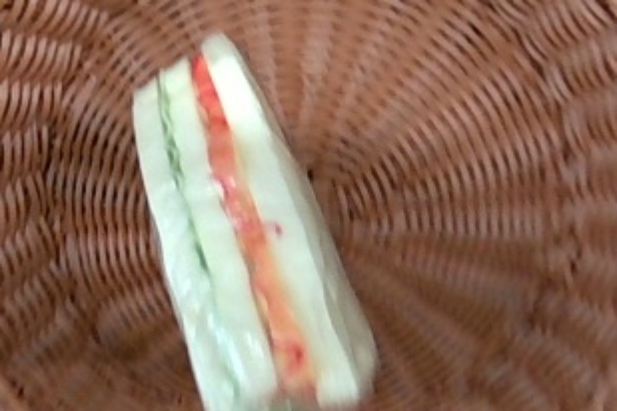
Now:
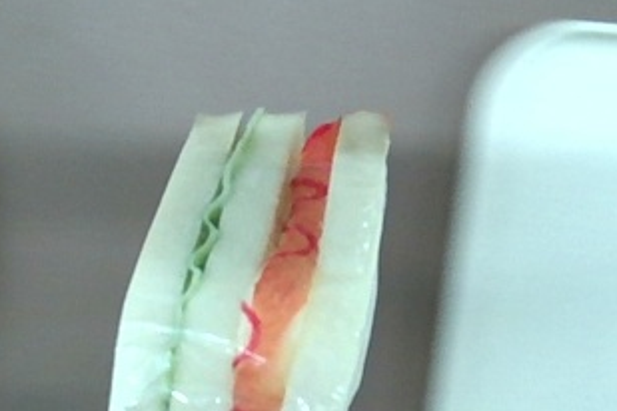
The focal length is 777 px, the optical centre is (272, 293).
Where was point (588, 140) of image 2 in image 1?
out of view
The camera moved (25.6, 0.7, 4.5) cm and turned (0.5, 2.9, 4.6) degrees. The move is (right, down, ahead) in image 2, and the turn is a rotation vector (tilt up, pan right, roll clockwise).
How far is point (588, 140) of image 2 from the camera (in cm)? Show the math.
Same point in image 1: out of view, so can't triangulate
Depth by eye ≈ 29.8 cm
